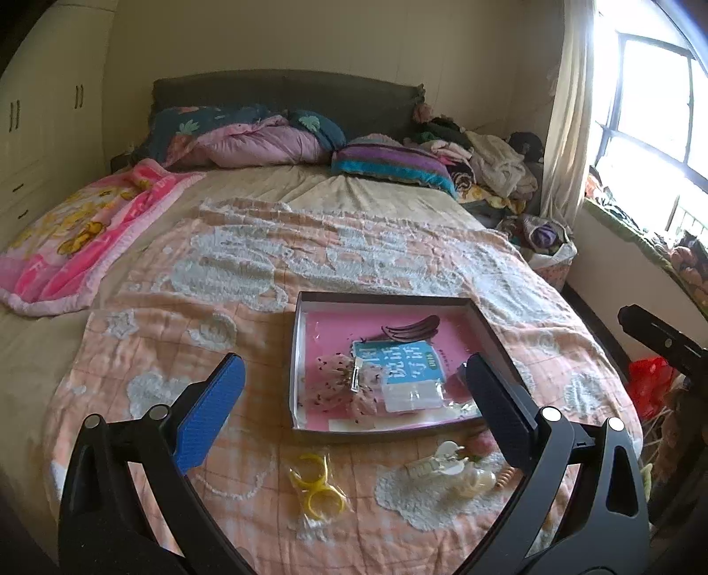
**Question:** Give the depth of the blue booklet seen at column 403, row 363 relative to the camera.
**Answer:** Approx. 362 mm.

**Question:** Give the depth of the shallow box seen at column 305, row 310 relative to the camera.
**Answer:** Approx. 420 mm.

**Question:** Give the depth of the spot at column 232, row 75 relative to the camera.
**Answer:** Approx. 1475 mm.

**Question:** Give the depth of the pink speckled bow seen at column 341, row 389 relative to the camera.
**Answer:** Approx. 287 mm.

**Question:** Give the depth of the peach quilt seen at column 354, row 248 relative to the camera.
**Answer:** Approx. 623 mm.

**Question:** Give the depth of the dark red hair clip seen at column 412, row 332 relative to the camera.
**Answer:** Approx. 411 mm.

